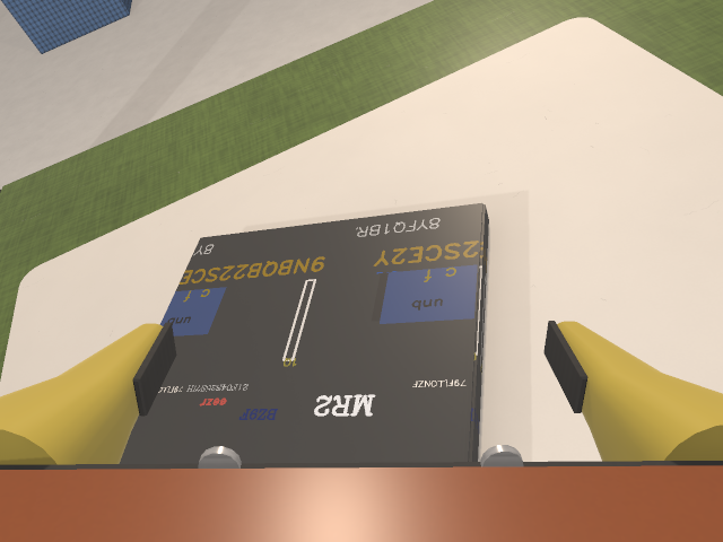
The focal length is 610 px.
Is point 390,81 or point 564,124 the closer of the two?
point 564,124

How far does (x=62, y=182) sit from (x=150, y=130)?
70mm

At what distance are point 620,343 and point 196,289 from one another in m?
0.181

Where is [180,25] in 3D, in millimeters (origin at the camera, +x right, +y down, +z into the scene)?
(-759, -1029, 2554)

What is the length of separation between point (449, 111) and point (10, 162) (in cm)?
226.6

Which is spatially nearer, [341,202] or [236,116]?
[341,202]

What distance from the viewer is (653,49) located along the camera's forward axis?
30.9 centimetres

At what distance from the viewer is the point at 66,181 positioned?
42.1cm

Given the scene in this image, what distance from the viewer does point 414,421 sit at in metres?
0.200

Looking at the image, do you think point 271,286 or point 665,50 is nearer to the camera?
point 271,286

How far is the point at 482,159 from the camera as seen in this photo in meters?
0.293

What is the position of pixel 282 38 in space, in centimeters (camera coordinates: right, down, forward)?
(-27.4, -80.9, 212.5)

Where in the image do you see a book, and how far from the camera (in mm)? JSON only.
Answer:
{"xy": [328, 344], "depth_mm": 233}

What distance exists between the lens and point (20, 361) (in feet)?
0.994

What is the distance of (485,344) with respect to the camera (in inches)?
8.77

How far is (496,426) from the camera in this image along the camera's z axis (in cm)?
20.0

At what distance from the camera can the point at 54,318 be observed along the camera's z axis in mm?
318

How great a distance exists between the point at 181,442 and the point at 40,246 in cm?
21.2
